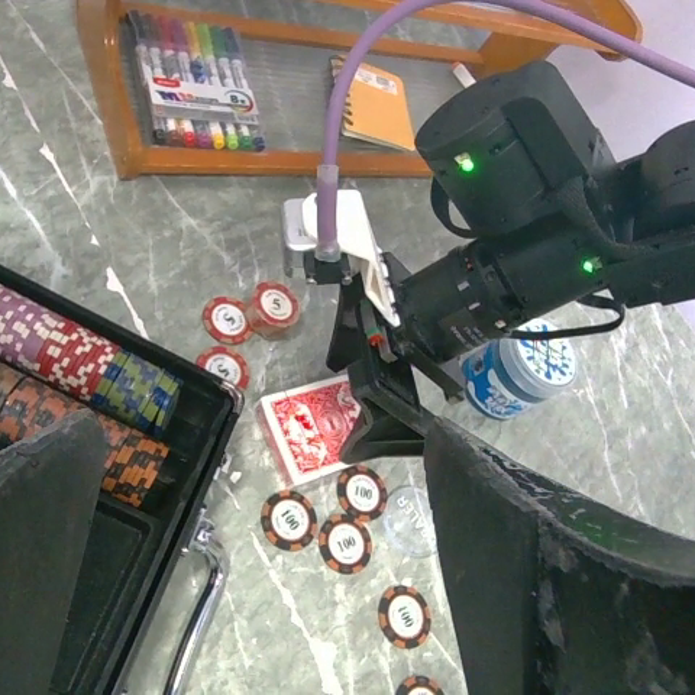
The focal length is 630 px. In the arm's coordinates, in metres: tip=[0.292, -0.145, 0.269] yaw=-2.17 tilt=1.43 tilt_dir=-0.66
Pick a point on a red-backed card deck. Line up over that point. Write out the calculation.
Red-backed card deck: pixel (309, 413)
Spot straight below the gripper: (107, 590)
Error right in the image ~ 0.120 m
Error up in the image ~ 0.127 m
Image right, in the arm's axes = (cos(yaw), sin(yaw)) = (cos(-2.17), sin(-2.17)) = (-0.564, -0.826)
Image up, in the arm's axes = (-sin(yaw), cos(yaw)) = (0.826, -0.564)
Move = error right * image right + error up * image up = 0.120 * (-0.564, -0.826) + 0.127 * (0.826, -0.564) = (0.037, -0.171) m
Target = tip + move = (0.292, -0.145) + (0.037, -0.171) = (0.329, -0.316) m
Length of the move = sqrt(0.037**2 + (-0.171)**2) = 0.175 m
Already lined up (within 0.02 m)? 0.175 >= 0.02, so no
